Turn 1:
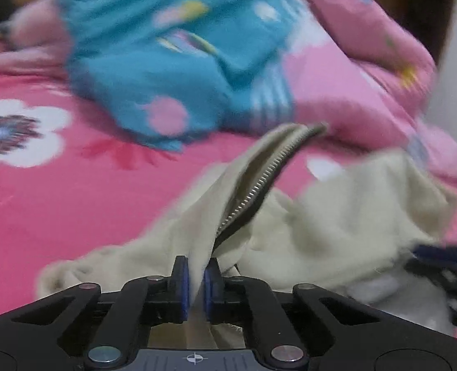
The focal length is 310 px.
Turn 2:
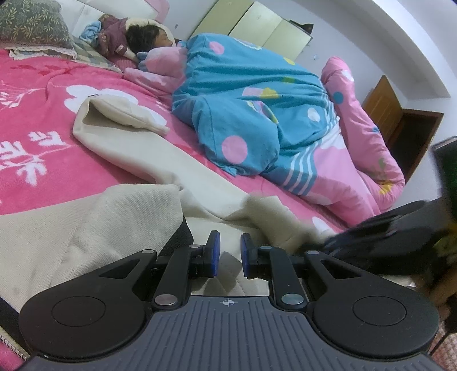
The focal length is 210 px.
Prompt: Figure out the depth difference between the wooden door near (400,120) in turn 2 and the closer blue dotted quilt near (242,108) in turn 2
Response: 1677 millimeters

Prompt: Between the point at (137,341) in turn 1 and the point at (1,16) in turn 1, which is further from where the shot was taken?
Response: the point at (1,16) in turn 1

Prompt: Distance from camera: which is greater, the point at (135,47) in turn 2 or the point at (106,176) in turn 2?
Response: the point at (135,47) in turn 2

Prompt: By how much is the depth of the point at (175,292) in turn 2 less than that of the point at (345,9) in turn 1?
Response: 665 millimeters

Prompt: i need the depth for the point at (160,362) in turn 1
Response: 61 millimeters

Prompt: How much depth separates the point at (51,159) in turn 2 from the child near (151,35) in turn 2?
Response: 609 millimeters

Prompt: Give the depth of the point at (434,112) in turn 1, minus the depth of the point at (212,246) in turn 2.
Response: 1745 millimeters

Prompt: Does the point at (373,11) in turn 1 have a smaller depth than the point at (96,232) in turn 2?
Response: no

